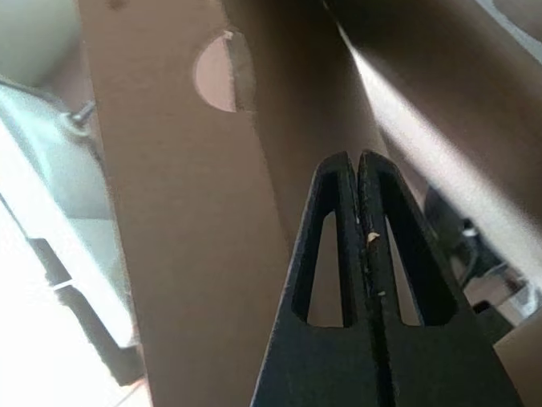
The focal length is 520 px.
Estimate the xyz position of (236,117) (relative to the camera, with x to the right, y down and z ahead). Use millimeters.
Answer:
(-9, -23, 137)

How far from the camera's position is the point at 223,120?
13.8 cm

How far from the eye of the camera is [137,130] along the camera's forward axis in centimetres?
14.3

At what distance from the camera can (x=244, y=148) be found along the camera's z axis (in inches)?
5.28

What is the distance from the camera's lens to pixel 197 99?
0.14 m

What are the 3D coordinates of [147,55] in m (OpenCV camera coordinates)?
(-0.034, -0.041, 0.147)

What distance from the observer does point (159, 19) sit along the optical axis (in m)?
0.15

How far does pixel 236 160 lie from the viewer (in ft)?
0.44

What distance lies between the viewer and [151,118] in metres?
0.14

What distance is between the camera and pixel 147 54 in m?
0.15

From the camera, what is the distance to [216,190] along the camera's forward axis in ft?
0.44
